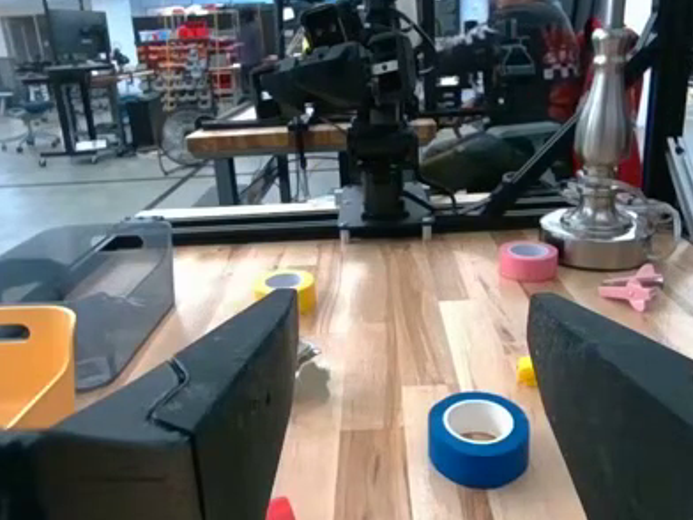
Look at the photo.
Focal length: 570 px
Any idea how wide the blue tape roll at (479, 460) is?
6 cm.
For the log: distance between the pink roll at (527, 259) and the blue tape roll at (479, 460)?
33 cm.
